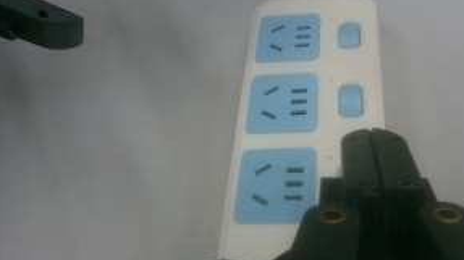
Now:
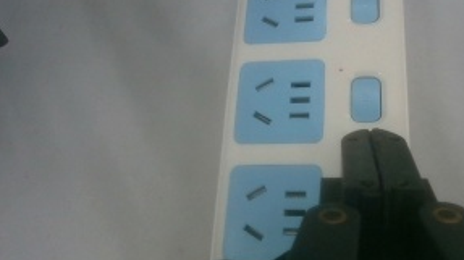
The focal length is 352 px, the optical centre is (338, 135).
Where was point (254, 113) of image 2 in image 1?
[262, 112]
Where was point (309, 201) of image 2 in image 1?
[306, 175]
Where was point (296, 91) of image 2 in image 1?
[296, 95]
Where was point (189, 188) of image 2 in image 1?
[201, 182]
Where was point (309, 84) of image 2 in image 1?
[306, 90]
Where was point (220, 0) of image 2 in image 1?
[233, 39]
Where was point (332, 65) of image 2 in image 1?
[324, 77]
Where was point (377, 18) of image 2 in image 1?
[358, 44]
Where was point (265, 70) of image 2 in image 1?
[272, 81]
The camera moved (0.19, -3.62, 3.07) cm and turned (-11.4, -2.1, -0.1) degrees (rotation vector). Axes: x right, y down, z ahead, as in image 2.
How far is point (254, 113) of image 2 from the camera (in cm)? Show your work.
Same point in image 1: (262, 112)
Lens distortion: small
Corrected for the turn = (262, 112) rotated by (11.4, 2.1, 0.1) degrees = (273, 40)
Parallax in y = 40 - 113 = -73 px
Pixels from centre = 40 - 135 = -95 px
Depth = (focal length * move down - pixels from centre * move ahead) / parallax = (352 * (-3.62) - (-95) * 3.07) / (-73) = (-1274.24 - (-291.65)) / (-73) = -982.59 / (-73) = 13.5 cm
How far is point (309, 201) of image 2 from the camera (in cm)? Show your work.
Same point in image 1: (306, 175)
Lens distortion: small
Corrected for the turn = (306, 175) rotated by (11.4, 2.1, 0.1) degrees = (319, 105)
Parallax in y = 105 - 201 = -96 px
Pixels from centre = 105 - 135 = -30 px
Depth = (focal length * move down - pixels from centre * move ahead) / parallax = (352 * (-3.62) - (-30) * 3.07) / (-96) = (-1274.24 - (-92.1)) / (-96) = -1182.14 / (-96) = 12.3 cm
